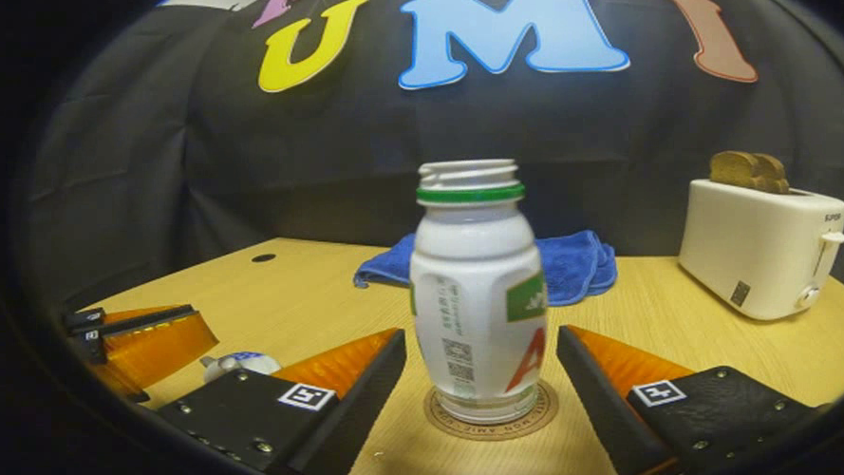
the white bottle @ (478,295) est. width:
5.3 cm.
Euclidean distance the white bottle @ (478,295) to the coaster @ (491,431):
10.8 cm.
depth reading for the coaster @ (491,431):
14.9 cm.
